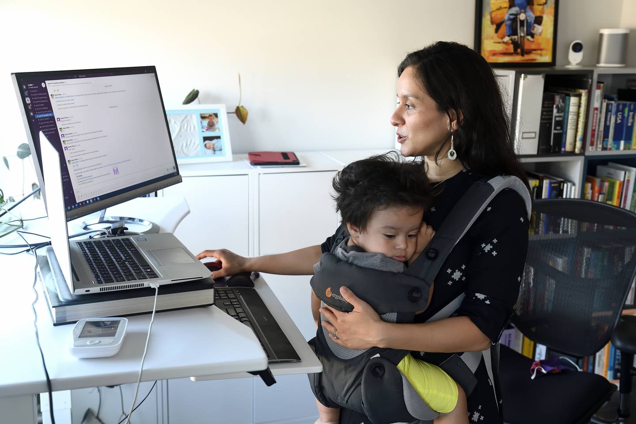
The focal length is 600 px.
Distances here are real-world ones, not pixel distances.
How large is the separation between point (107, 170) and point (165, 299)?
600 millimetres

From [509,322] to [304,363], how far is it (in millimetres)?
1646

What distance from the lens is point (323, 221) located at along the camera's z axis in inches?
100

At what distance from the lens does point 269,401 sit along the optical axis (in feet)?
8.83

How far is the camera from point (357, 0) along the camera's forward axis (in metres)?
2.73

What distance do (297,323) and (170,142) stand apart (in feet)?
3.57

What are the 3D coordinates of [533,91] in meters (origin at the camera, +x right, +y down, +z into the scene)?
(0.96, -0.53, 2.67)

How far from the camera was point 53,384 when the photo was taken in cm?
93

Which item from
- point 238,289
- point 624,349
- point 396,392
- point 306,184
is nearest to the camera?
point 396,392

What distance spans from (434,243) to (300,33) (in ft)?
5.56

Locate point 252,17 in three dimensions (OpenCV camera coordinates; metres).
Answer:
(-0.28, -0.85, 2.61)

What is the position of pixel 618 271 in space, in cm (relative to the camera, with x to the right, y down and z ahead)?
(89, 18, 178)

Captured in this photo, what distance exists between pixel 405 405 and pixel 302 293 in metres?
1.40

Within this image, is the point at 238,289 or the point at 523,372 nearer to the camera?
the point at 238,289

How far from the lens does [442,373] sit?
128 centimetres

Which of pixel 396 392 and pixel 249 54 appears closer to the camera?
pixel 396 392

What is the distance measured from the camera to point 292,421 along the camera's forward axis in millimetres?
2744

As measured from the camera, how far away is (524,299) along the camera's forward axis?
1.92 meters

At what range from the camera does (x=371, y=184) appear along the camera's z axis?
1.27m

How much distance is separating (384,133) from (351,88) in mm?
279

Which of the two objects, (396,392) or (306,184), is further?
(306,184)

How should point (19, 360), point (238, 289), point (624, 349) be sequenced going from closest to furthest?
point (19, 360), point (238, 289), point (624, 349)

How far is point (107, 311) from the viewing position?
114cm
